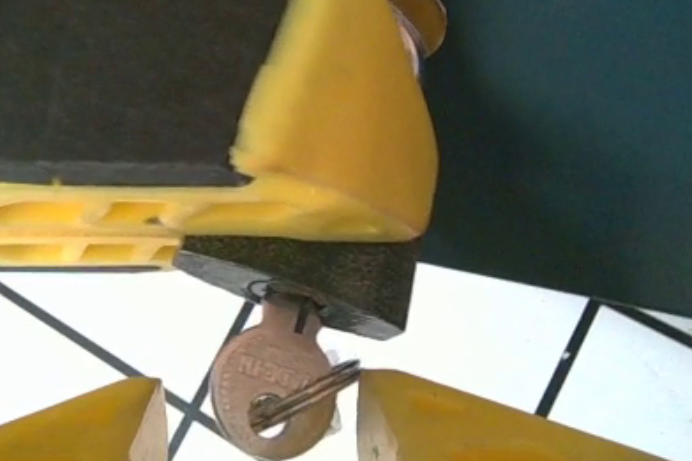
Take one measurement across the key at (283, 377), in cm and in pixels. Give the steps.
Actual span ≈ 1.5 cm
Edges: (211, 388), (328, 371)
Span in the image = √((328 − 211)² + (388 − 371)²) = 118 px
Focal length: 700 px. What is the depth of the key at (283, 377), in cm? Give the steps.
Depth = focal length × actual span ÷ span in the image = 700 × 1.5 ÷ 118 = 8.9 cm
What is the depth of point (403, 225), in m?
0.09
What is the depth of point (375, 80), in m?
0.08
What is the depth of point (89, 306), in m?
0.26
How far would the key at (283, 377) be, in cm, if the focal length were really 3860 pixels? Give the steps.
Depth = focal length × actual span ÷ span in the image = 3860 × 1.5 ÷ 118 = 49.1 cm
